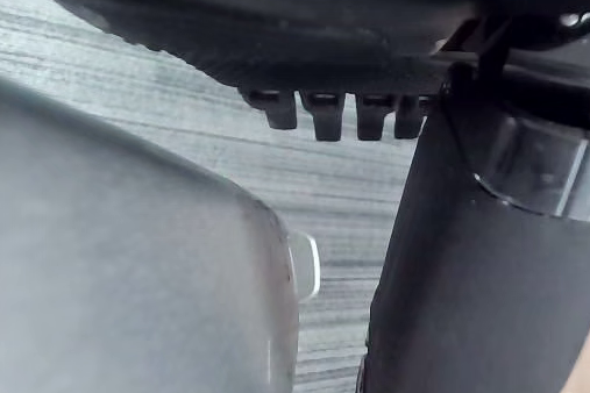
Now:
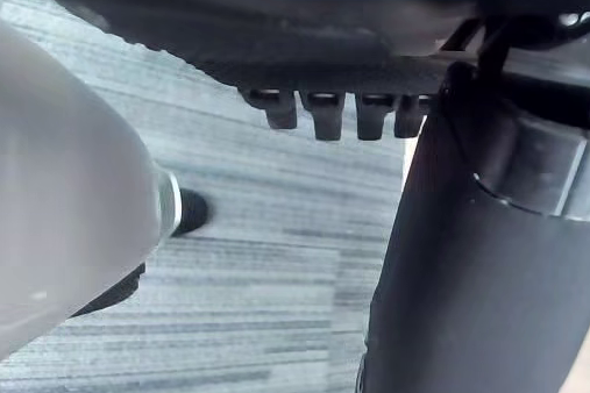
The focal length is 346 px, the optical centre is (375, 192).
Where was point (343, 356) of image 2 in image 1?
out of view
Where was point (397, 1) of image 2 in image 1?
on the gripper
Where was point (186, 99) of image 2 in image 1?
[206, 123]
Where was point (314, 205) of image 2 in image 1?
[354, 230]
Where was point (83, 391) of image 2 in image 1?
out of view
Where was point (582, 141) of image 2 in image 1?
on the gripper
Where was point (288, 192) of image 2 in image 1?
[324, 219]
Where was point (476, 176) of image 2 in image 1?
on the gripper
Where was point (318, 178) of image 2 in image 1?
[355, 200]
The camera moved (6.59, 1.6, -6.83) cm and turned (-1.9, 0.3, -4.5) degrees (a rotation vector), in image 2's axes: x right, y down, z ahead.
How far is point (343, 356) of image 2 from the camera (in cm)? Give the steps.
Same point in image 1: out of view, so can't triangulate
Depth ≈ 60.7 cm
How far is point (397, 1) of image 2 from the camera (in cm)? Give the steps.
Same point in image 1: it moves with the camera, so can't triangulate
Depth ≈ 4.5 cm
